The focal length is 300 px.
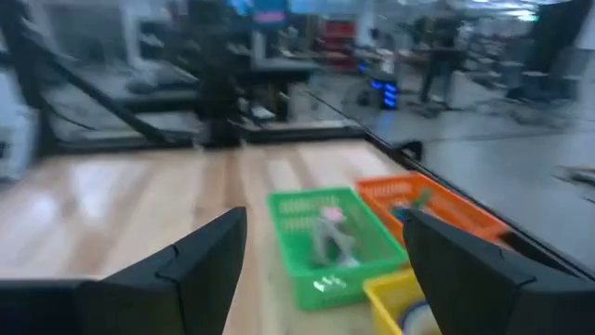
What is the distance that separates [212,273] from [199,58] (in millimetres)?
498

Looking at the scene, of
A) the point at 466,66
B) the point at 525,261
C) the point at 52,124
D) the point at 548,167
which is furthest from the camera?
the point at 466,66

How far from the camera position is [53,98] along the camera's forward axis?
2.012 feet

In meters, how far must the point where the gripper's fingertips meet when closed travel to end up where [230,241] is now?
0.038

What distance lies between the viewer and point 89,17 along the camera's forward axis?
263.3 cm

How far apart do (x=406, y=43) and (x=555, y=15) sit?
1.937 meters

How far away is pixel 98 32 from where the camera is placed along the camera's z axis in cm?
268.2

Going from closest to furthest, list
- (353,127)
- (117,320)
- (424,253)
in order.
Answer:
(117,320)
(424,253)
(353,127)

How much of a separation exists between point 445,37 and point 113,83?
4.240 metres

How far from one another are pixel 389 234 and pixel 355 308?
79mm

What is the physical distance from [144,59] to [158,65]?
1.05 inches

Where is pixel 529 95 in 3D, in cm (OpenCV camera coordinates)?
(329.1, -104.7, 427.2)

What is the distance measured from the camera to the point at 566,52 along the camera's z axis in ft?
12.966

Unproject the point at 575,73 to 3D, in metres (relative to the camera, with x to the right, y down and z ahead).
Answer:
(3.638, -1.260, 3.954)

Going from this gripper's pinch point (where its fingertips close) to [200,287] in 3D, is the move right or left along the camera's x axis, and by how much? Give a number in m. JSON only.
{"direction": "left", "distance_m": 0.033}

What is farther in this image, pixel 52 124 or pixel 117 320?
pixel 52 124

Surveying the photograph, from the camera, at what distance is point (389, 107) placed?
4.333 meters

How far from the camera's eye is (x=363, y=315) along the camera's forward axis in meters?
0.286

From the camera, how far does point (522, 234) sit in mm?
389

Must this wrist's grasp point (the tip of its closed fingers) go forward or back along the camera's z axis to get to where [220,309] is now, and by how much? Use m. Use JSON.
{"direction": "back", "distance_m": 0.027}

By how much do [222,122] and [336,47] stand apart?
351.6cm

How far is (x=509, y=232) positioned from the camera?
39.1cm

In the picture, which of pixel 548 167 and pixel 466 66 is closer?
pixel 548 167

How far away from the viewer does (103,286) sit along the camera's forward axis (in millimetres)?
40

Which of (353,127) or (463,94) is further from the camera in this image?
(463,94)

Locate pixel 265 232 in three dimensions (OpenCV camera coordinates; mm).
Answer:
(-44, 85, 407)

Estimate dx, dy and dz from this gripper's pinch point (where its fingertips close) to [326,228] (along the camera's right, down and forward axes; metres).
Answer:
(0.023, 0.050, 0.243)
